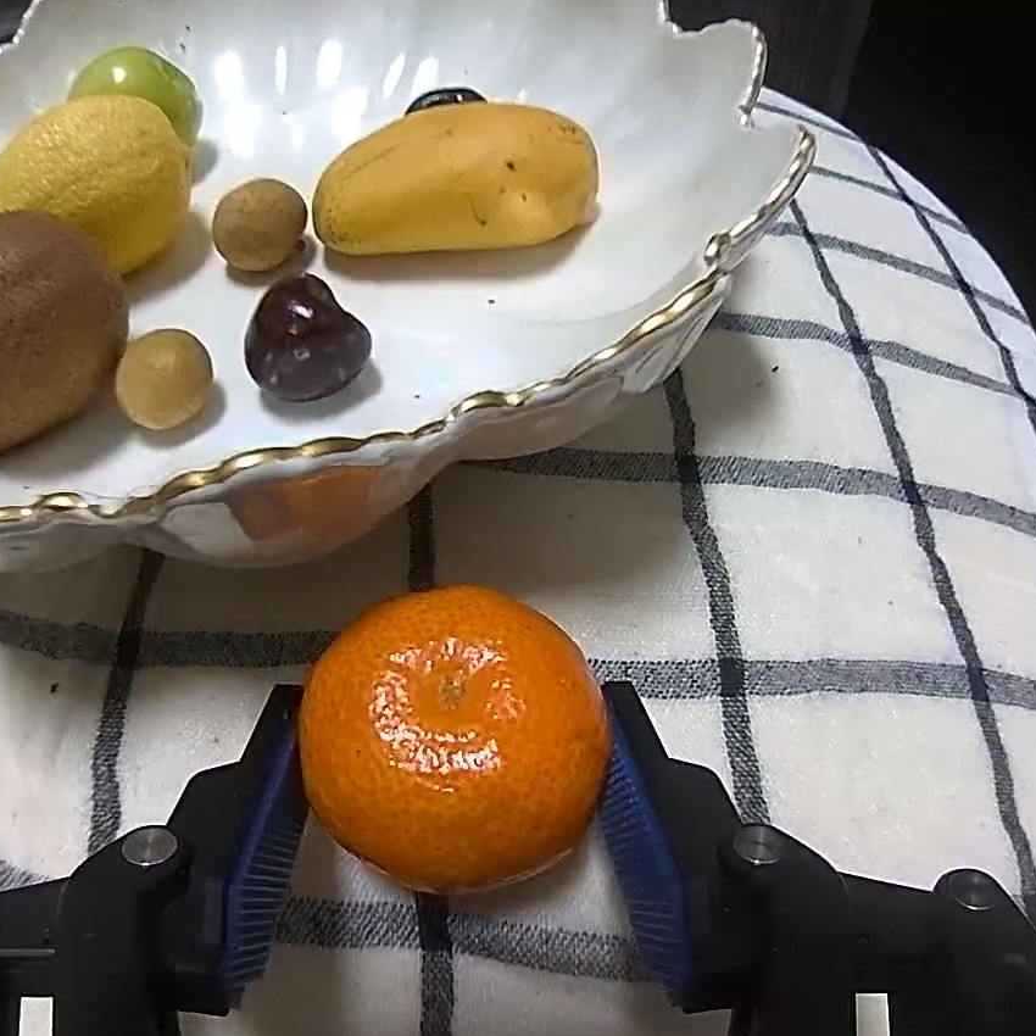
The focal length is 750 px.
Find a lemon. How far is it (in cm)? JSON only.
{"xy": [104, 163], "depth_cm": 16.1}
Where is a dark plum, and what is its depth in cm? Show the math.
Location: (306, 345)
Edges: (257, 384), (341, 305)
Span in the image = sqrt((341 - 257)^2 + (384 - 305)^2) = 115 px
Actual span: about 2.5 cm
Distance = focal length * actual span / span in the image = 750 * 2.5 / 115 = 16.3 cm
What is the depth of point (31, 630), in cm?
14.5
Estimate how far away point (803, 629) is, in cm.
14.4
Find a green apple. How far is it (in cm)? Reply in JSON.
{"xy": [131, 70], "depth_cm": 19.3}
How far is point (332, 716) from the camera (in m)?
0.099
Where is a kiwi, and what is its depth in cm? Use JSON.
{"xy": [1, 334], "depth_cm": 13.1}
